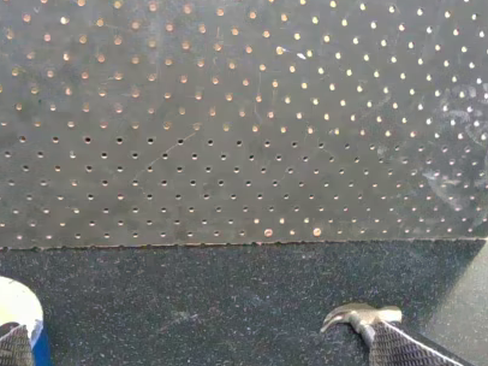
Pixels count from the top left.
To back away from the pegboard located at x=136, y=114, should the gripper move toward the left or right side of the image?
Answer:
right
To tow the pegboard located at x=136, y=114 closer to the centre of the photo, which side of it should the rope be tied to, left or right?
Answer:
right
